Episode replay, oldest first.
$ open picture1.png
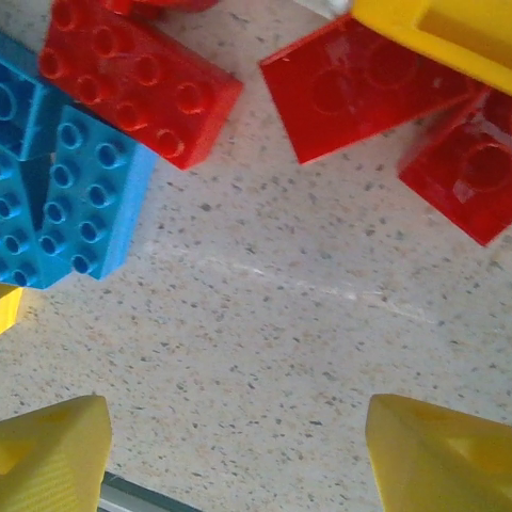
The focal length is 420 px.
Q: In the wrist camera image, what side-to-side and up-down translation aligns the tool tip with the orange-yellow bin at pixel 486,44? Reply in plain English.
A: Go 2.1 inches to the right and 2.9 inches up.
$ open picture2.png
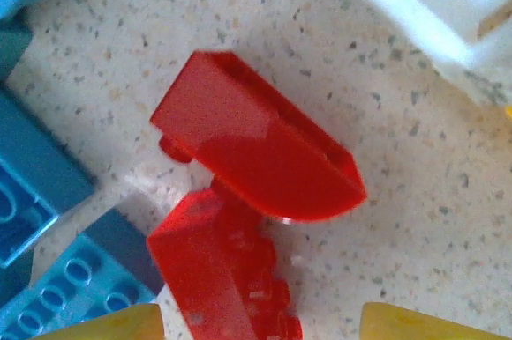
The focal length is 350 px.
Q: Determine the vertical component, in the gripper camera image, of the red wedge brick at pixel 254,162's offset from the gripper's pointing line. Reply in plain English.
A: Target offset 1.8 inches up.
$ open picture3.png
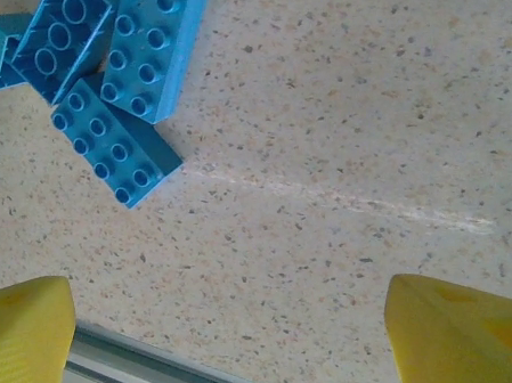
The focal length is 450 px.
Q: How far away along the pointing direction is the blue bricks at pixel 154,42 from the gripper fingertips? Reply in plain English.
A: 4.7 inches.
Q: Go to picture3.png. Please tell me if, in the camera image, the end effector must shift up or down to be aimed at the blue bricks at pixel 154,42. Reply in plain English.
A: Shift up.
